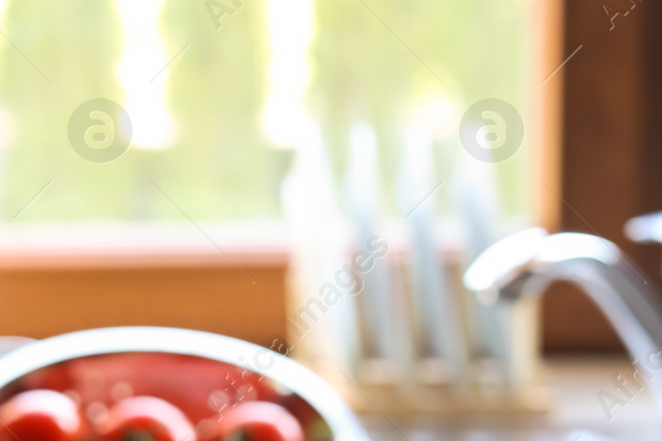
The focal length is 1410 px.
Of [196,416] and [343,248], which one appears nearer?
[196,416]

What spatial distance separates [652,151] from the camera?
1.38m

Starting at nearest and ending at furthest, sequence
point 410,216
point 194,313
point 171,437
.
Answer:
point 171,437 < point 410,216 < point 194,313

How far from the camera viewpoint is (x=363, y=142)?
1212mm

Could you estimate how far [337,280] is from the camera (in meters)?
1.17

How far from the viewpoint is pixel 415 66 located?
4.56ft

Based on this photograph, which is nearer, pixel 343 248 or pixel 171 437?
pixel 171 437

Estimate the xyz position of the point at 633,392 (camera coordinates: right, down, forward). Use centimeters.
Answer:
(28, 16, 130)

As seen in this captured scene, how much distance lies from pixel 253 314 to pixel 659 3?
19.2 inches

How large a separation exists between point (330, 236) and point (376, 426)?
17cm

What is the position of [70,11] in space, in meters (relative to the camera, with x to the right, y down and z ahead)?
(-0.25, -0.20, 1.37)

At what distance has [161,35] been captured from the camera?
4.51ft

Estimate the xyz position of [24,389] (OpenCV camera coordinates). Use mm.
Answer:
(-202, 112, 923)

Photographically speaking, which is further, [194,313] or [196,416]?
[194,313]

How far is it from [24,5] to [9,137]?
13cm

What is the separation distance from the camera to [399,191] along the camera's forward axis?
1224mm

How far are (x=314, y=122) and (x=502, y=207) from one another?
0.25 metres

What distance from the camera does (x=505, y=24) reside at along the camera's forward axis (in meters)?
1.39

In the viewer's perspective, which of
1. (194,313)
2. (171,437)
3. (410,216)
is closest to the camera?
(171,437)

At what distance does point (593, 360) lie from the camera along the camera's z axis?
139cm

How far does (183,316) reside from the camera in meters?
1.37

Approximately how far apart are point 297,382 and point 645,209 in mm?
563

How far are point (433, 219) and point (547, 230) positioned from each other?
25 cm
